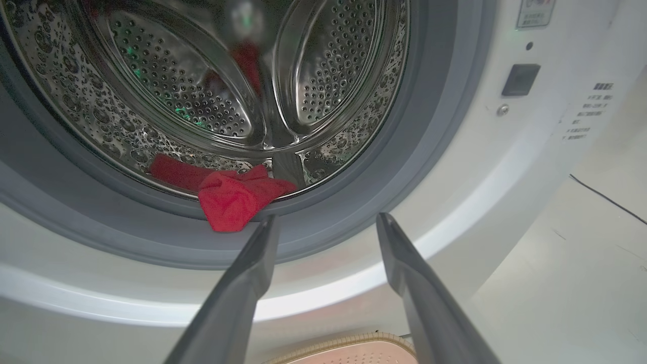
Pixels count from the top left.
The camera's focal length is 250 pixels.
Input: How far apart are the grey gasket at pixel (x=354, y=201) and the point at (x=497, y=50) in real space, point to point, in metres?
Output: 0.150
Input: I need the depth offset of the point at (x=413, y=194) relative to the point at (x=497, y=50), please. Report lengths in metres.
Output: 0.081
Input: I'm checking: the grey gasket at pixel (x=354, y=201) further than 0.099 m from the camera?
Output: Yes
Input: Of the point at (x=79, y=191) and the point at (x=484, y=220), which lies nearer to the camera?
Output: point at (x=79, y=191)
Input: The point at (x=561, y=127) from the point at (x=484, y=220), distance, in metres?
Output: 0.101
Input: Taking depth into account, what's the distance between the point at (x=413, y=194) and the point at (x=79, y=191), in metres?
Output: 0.274
